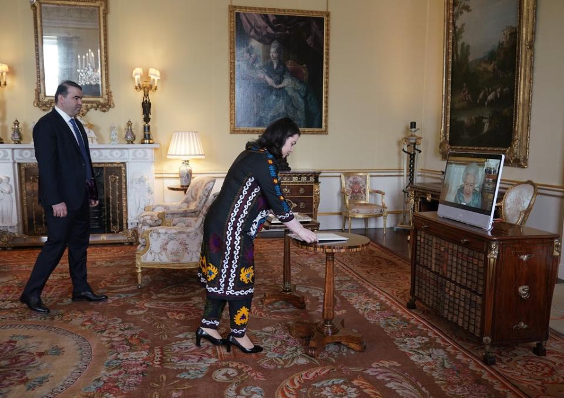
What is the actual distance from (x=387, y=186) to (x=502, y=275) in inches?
208

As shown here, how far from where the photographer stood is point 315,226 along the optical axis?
446cm

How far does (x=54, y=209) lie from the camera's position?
405 cm

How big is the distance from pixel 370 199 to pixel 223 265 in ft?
18.8

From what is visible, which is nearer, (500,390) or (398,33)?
(500,390)

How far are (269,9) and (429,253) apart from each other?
5.19 m

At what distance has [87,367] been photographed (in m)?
3.18

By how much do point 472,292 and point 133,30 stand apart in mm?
6142

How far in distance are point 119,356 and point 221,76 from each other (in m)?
5.24

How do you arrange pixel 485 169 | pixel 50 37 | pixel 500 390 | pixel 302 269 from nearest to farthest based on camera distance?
pixel 500 390 < pixel 485 169 < pixel 302 269 < pixel 50 37

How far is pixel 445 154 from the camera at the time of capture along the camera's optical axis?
764cm

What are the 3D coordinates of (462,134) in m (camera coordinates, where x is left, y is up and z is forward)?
(-2.67, 0.95, 7.13)

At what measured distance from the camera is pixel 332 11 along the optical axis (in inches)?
311

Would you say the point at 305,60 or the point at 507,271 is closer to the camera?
the point at 507,271

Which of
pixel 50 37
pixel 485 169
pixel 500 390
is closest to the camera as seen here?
pixel 500 390

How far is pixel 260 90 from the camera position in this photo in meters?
7.74

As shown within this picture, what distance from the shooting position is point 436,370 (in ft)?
10.4

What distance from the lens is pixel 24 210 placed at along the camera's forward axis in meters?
6.86

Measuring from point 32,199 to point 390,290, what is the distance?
516 cm

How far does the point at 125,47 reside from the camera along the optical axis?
725 cm

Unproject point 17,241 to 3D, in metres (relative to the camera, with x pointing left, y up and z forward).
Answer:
(3.73, -0.60, 6.79)

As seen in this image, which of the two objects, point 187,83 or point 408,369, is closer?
point 408,369

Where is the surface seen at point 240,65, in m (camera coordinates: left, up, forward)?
(0.66, 2.12, 7.62)
